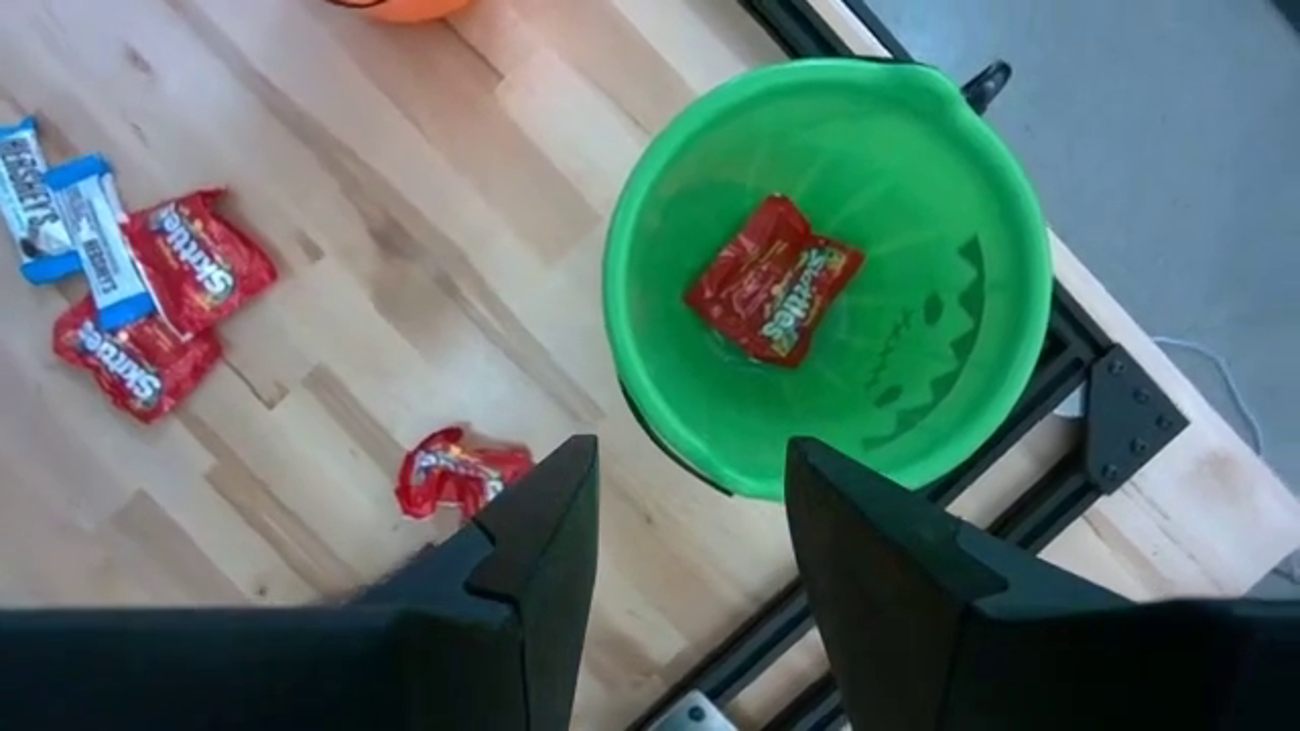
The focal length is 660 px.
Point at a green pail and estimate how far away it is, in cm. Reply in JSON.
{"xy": [955, 327], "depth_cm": 28.8}
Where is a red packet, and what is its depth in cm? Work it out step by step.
Pixel: (772, 275)
Endpoints: (733, 341), (811, 232)
Size in pixels = sqrt((811 - 733)^2 + (341 - 232)^2) = 134 px
Physical size: about 7.3 cm
Depth = focal length * physical size / size in pixels = 660 * 7.3 / 134 = 36.0 cm
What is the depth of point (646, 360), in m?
0.255
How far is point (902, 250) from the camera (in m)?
0.324
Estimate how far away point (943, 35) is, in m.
1.191
